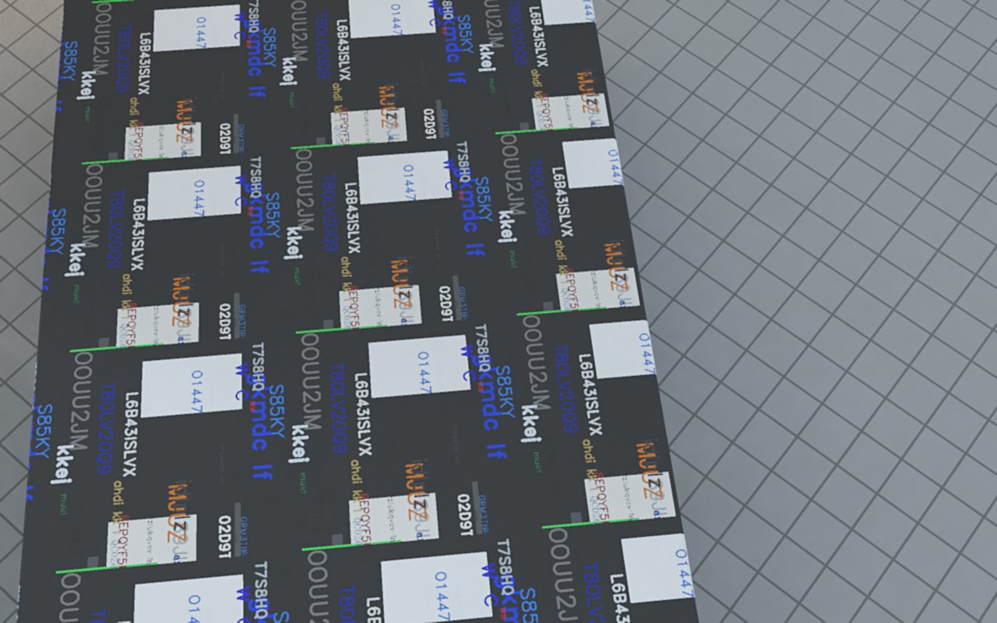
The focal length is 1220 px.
**Question:** Work out which of pixel (647, 277) and pixel (182, 452) is closer to the camera.
**Answer:** pixel (182, 452)

**Question:** Estimate the camera's range to pixel (12, 543). (in metres) Digits only.
**Answer:** 0.348

**Question:** Depth to pixel (389, 65), please. (in metres) Digits only.
**Answer:** 0.348

**Question:** Estimate the real-world distance between pixel (12, 543) and pixel (389, 65). (in metres) Digits only.
**Answer:** 0.173

**Question:** Range to pixel (250, 359) in metres? Digits only.
**Answer:** 0.306

**Question:** Compare the depth of pixel (295, 225) and pixel (866, 304); which is closer to the camera?
**Answer:** pixel (295, 225)

